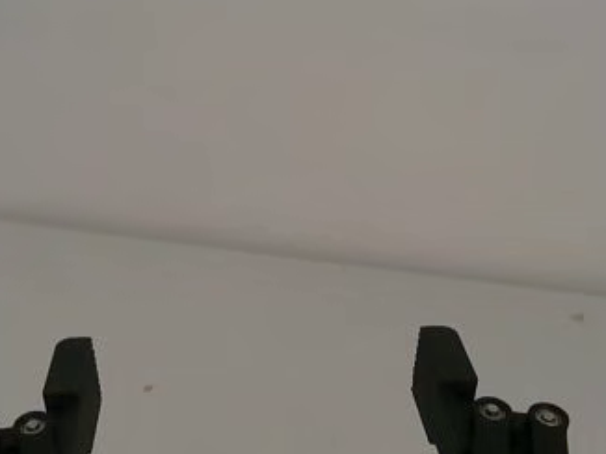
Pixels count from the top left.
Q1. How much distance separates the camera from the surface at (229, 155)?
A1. The camera is 18.5 inches from the surface at (229, 155).

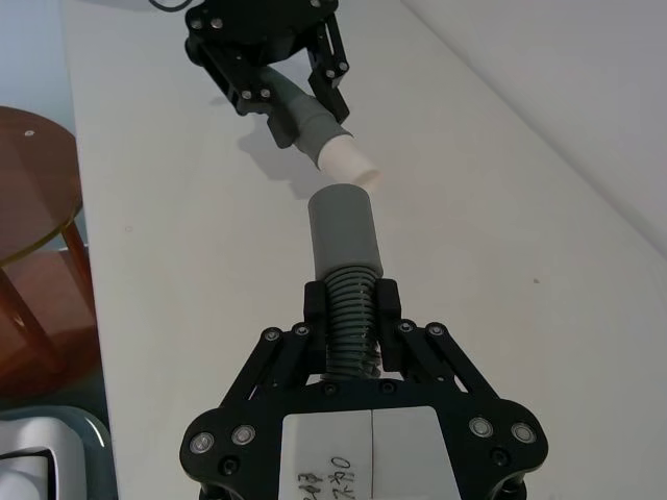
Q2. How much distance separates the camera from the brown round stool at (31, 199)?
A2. The camera is 30.5 inches from the brown round stool at (31, 199).

